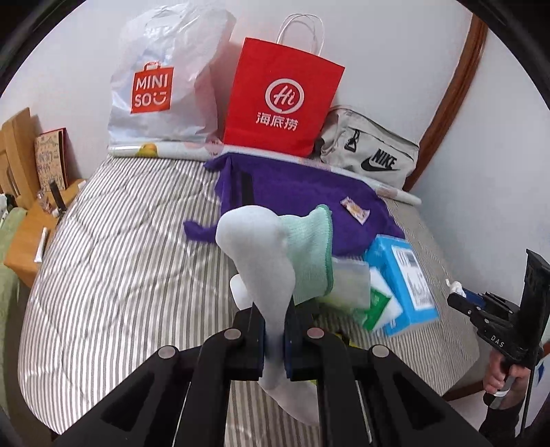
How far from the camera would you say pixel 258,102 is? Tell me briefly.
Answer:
39 centimetres from the camera.
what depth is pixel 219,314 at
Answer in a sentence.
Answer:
The camera is 23 centimetres from pixel 219,314.
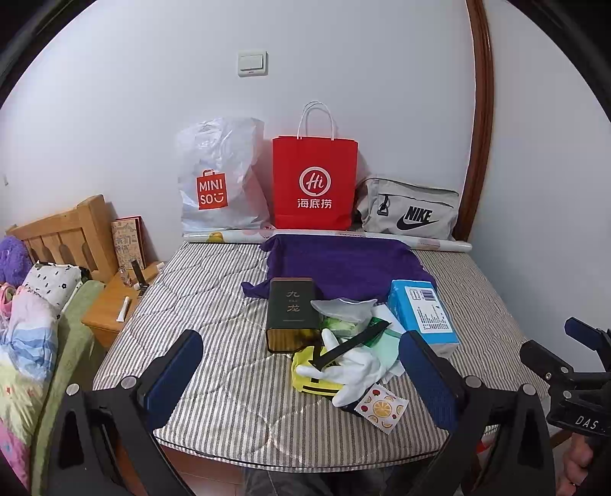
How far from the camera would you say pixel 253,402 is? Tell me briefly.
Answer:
28 centimetres from the camera.
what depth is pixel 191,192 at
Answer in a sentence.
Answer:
The camera is 57 centimetres from pixel 191,192.
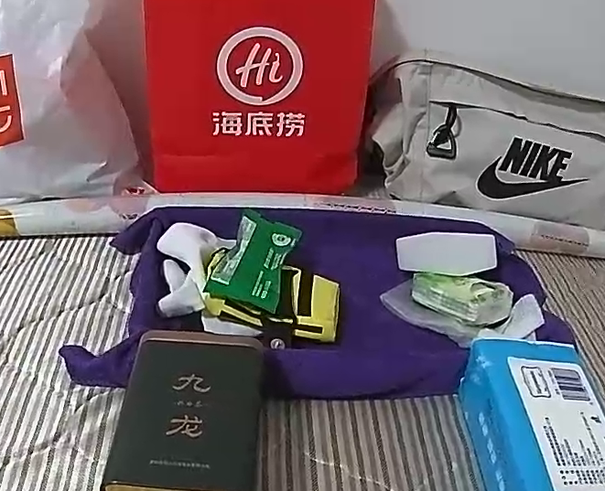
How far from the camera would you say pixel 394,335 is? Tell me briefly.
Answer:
45 centimetres from the camera.
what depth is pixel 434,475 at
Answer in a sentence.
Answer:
The camera is 35 centimetres from pixel 434,475.
